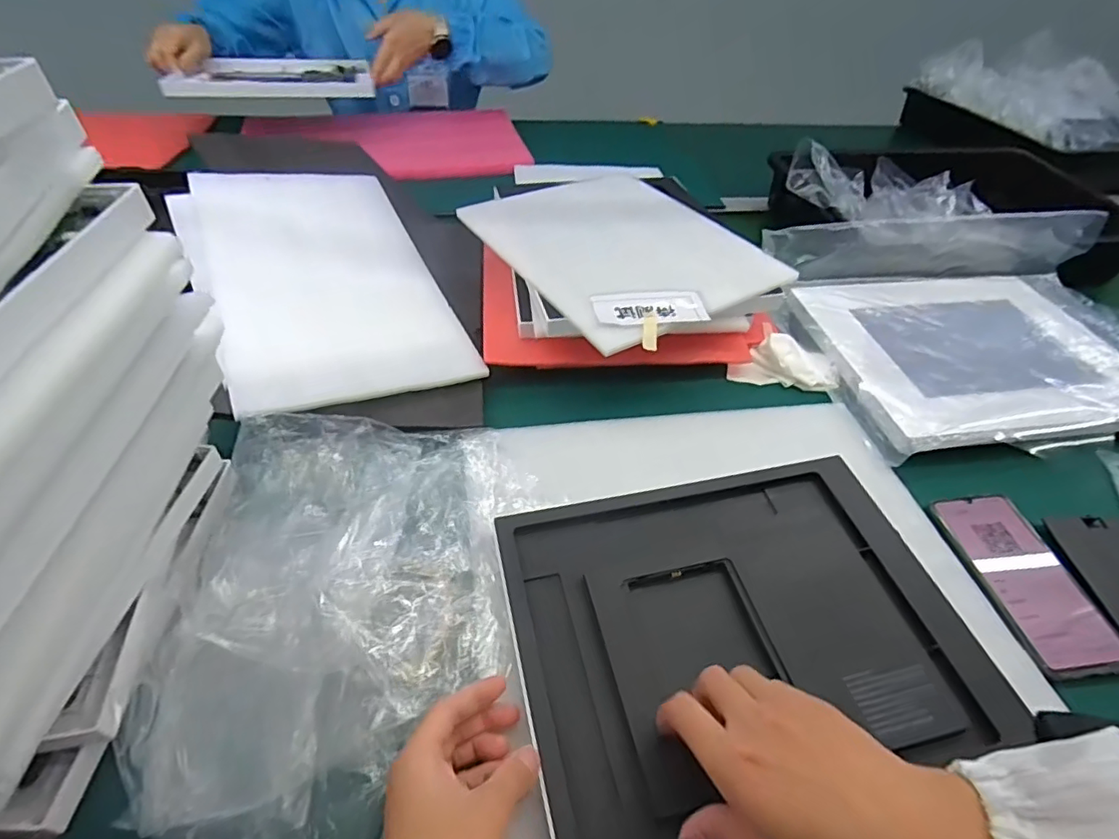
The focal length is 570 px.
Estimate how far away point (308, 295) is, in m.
0.613
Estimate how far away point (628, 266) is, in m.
0.622
